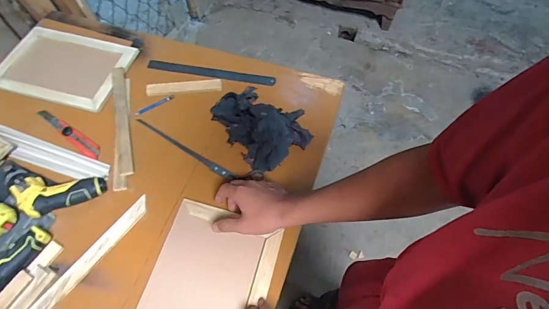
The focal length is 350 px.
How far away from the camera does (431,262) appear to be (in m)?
0.319

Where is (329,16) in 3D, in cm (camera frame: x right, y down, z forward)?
(33.5, -83.4, 209.1)

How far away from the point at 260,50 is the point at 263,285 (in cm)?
157.2

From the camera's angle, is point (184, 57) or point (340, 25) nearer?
point (184, 57)

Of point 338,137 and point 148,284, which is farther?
point 338,137

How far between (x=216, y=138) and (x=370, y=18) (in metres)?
1.650

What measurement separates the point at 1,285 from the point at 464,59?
2.205m

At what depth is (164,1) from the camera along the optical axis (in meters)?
1.847

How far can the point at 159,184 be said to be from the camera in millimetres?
700

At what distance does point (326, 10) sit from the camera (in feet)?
6.825

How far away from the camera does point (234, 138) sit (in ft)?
2.467

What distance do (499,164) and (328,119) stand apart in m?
0.490

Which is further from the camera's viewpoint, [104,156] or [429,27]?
[429,27]

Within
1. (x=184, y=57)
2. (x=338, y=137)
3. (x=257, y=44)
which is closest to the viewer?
(x=184, y=57)

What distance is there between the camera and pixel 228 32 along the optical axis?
1.993 meters

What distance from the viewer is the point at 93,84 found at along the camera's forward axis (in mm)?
818

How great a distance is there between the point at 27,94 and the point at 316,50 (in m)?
1.455

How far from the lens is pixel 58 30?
894 millimetres

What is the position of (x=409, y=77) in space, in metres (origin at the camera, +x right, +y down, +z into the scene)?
(0.741, -0.422, 1.902)

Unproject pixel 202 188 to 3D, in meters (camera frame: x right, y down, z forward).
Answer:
(-0.146, 0.069, 0.701)

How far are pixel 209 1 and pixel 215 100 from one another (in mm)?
1518

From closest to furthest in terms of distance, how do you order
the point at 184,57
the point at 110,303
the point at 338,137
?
1. the point at 110,303
2. the point at 184,57
3. the point at 338,137

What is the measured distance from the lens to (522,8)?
2.099 meters
